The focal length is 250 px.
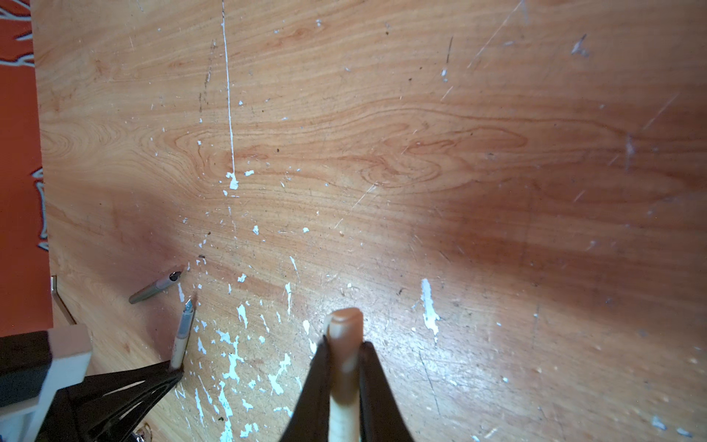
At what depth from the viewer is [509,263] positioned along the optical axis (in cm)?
11.7

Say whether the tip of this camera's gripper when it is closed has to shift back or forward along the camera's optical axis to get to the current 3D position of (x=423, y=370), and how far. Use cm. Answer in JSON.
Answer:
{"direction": "forward", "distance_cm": 4.6}

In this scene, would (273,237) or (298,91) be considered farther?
(273,237)

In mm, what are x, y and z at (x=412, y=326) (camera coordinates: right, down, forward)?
(39, 60, 142)

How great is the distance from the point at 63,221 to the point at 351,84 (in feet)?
1.928

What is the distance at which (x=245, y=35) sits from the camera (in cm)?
19.2

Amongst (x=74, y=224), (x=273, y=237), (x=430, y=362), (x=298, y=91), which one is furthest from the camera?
(x=74, y=224)

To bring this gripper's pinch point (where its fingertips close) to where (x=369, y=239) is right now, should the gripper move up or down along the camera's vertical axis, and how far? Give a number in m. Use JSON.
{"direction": "up", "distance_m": 0.036}

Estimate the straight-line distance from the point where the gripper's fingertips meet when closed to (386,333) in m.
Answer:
0.064

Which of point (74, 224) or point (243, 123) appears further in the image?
point (74, 224)

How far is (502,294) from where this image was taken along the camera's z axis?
120 mm

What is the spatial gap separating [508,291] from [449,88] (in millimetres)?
98

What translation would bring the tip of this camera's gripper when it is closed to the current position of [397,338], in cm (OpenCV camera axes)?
(3.2, 1.9, 5.3)

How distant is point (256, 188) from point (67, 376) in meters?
0.179

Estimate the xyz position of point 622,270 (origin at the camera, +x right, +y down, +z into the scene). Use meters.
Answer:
(0.111, 0.021, 0.099)

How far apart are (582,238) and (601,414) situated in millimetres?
70

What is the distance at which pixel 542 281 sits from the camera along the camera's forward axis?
0.367 ft

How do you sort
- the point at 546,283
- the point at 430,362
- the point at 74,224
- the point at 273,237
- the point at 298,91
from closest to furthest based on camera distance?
the point at 546,283 → the point at 430,362 → the point at 298,91 → the point at 273,237 → the point at 74,224

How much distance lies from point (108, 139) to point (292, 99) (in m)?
0.316

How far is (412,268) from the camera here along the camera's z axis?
0.140 metres

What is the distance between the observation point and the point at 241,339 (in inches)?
8.59

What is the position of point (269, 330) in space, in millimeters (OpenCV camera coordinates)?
(-61, 88, 200)

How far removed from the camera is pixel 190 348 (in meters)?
0.260

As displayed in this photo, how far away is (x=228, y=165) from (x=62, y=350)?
0.540 feet

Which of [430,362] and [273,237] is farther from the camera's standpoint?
[273,237]

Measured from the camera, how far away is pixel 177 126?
0.805ft

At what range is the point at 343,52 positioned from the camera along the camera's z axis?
6.00 inches
